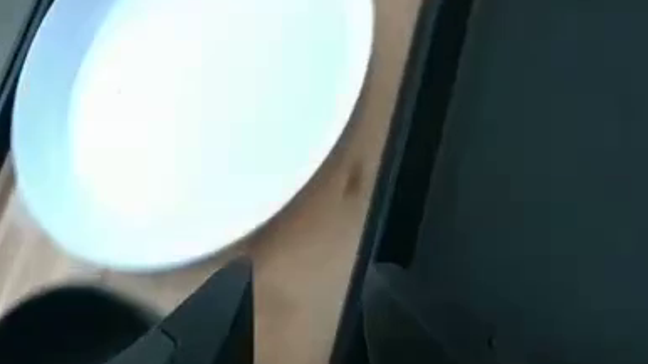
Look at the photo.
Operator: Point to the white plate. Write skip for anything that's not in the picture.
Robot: (197, 71)
